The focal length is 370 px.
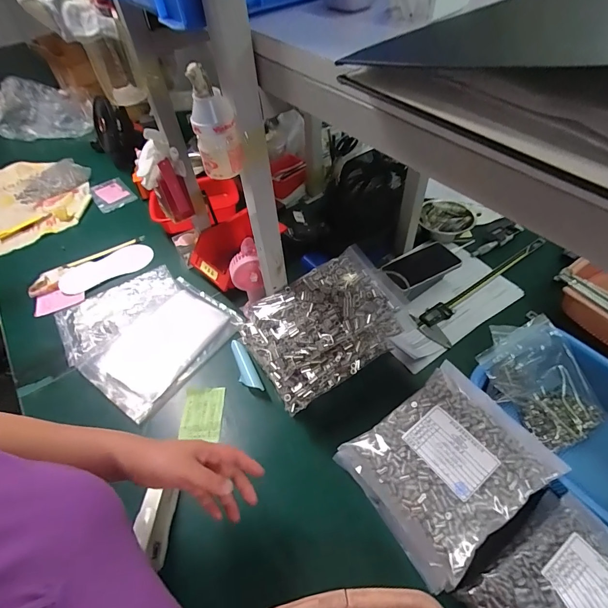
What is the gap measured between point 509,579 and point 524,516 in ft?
0.35

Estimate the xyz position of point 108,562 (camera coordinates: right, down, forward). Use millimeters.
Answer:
(-132, 174, 247)

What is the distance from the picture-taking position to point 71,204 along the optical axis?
3.893 feet

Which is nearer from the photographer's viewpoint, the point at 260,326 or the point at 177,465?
the point at 177,465

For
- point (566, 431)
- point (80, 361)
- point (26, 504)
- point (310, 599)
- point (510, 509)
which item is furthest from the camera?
point (80, 361)

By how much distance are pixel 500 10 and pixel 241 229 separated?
1.955 ft

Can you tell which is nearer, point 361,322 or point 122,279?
point 361,322

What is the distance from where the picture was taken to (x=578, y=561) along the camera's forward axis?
392 mm

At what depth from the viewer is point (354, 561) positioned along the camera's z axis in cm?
48.3

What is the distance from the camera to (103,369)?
0.67m

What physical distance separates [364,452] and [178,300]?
1.608 ft

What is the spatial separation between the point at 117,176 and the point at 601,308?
4.531ft

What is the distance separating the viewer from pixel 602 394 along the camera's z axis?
56.1 centimetres

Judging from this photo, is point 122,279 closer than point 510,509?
No

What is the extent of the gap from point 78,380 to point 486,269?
0.84m

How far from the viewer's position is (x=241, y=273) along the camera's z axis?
664 millimetres

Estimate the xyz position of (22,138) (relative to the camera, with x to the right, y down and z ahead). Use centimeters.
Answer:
(-135.7, -79.5, 176.4)

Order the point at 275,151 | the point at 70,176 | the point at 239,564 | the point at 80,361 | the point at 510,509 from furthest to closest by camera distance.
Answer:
the point at 70,176, the point at 275,151, the point at 80,361, the point at 239,564, the point at 510,509

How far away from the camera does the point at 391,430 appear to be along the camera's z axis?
50.3cm

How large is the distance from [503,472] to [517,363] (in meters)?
0.19

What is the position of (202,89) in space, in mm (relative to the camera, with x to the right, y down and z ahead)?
(-104, -219, 375)

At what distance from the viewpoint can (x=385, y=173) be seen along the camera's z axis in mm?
778

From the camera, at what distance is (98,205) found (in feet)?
3.81
